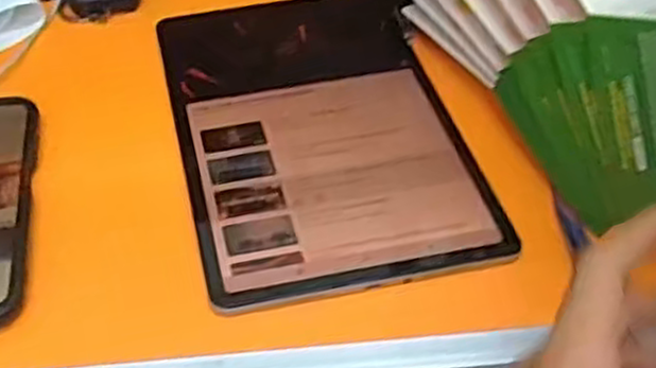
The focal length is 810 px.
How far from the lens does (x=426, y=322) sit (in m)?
0.406

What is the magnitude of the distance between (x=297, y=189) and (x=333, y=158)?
0.032 meters

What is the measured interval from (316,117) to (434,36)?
0.330 ft

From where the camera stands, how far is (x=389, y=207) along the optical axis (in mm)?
442

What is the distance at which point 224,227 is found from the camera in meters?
0.432

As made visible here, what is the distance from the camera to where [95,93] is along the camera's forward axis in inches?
19.56

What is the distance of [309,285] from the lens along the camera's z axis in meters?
0.416

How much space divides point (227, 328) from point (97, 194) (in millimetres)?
109

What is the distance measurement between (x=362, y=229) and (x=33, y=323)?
6.88 inches

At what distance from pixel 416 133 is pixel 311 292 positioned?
12.4cm

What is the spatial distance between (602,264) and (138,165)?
0.262 meters

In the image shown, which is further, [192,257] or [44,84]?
[44,84]

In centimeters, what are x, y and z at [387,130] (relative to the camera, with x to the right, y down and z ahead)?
(3.5, -3.2, 48.5)

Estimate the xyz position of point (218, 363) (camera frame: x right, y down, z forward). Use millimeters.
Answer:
(-54, 87, 395)

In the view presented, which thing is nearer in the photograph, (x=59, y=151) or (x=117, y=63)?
(x=59, y=151)

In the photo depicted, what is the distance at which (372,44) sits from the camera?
0.542m

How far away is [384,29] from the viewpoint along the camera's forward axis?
1.807 feet

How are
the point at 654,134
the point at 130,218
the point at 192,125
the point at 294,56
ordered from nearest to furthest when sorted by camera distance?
the point at 654,134, the point at 130,218, the point at 192,125, the point at 294,56

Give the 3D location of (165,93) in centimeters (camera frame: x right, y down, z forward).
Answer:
(-10.3, -5.7, 50.2)

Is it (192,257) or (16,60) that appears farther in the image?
(16,60)

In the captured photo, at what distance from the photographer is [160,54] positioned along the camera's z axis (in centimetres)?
53.3

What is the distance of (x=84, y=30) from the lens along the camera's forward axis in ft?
1.799

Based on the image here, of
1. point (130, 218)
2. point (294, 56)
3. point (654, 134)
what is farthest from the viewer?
point (294, 56)
